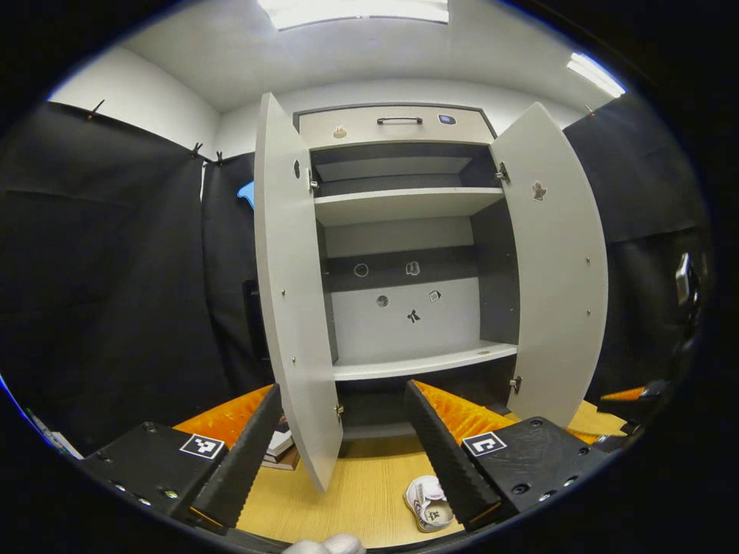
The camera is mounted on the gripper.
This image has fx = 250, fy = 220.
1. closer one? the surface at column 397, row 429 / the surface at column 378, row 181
surface at column 397, row 429
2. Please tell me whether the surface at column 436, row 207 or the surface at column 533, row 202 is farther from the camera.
surface at column 436, row 207
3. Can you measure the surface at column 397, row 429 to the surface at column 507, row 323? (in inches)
15.9
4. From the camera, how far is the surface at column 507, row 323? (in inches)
22.0
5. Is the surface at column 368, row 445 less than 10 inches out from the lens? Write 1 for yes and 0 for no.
0
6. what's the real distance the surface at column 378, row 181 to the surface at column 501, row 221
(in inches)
15.7
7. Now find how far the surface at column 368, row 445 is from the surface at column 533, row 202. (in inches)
31.3
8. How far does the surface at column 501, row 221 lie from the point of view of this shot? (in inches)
21.9
